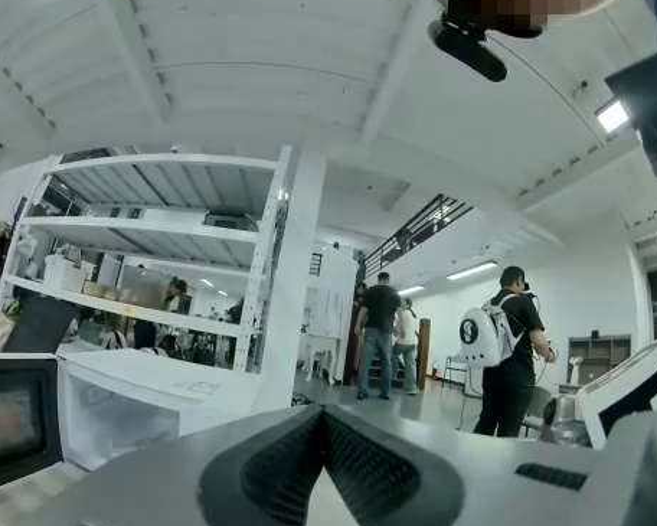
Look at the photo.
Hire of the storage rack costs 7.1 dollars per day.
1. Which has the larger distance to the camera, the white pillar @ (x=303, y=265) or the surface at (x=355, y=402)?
the surface at (x=355, y=402)
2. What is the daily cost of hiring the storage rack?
Hiring the storage rack costs 7.1 dollars per day.
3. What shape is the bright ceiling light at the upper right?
Roughly rectangular.
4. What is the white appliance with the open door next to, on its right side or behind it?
The open white appliance is in front of the white shelving rack.
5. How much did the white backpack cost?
Can't tell from the photo.
